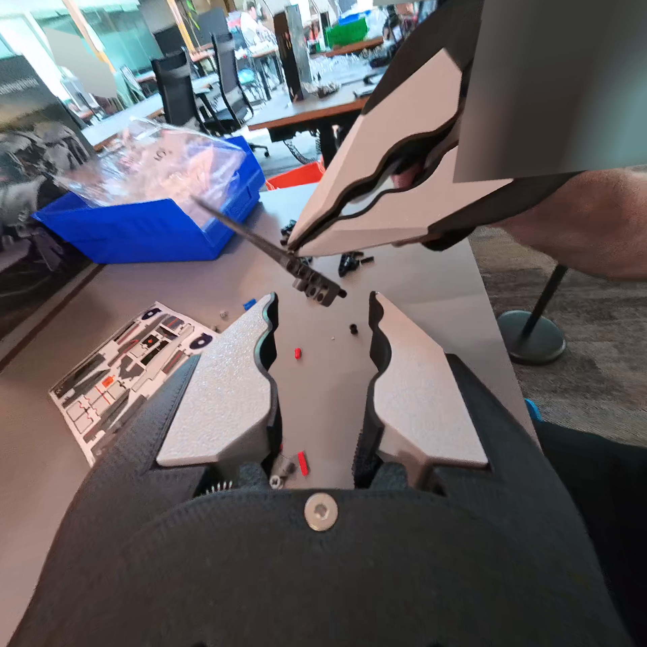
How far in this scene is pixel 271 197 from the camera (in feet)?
1.694

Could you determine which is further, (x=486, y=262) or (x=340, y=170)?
(x=486, y=262)

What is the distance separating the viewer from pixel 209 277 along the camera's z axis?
1.260 ft

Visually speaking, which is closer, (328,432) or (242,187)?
(328,432)

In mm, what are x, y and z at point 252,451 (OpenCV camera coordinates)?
(-18, 32, 69)

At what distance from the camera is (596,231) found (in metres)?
0.214

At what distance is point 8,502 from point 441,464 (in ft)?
1.166

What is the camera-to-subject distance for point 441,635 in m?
0.037

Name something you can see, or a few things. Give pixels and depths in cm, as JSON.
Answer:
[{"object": "sticker sheet", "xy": [133, 367], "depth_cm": 28.9}, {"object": "grey table", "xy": [175, 290], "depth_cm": 38.1}, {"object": "blue bin", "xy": [140, 234], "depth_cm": 39.4}, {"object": "beam", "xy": [315, 285], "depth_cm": 14.1}, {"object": "black pin", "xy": [353, 329], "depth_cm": 25.8}]

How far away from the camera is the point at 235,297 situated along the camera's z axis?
341 millimetres

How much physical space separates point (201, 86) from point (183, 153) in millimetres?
3159

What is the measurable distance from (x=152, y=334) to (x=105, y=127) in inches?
106.99

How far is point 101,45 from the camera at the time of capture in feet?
15.447

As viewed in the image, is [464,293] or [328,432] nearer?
[328,432]

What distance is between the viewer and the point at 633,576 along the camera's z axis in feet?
0.733

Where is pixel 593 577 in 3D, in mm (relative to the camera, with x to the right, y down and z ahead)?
(45, 42, 45)

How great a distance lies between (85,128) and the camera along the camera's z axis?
3.118m

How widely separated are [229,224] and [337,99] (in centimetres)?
155.7
